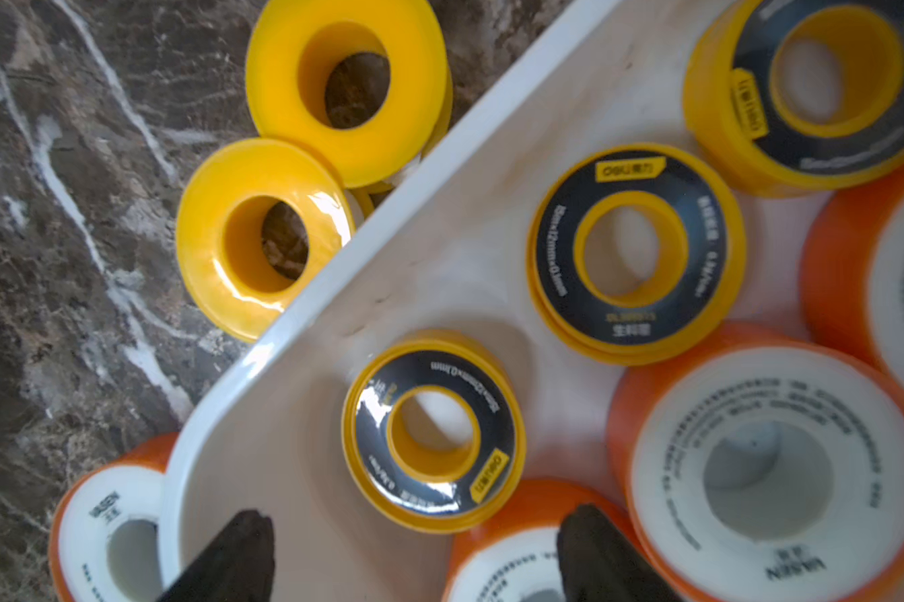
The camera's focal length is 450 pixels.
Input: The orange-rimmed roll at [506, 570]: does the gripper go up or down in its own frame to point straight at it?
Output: down
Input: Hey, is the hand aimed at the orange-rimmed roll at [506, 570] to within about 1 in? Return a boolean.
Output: False
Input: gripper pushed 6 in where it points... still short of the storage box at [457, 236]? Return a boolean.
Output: False
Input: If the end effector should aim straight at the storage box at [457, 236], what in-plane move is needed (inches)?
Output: right: 0.5; up: 1.3
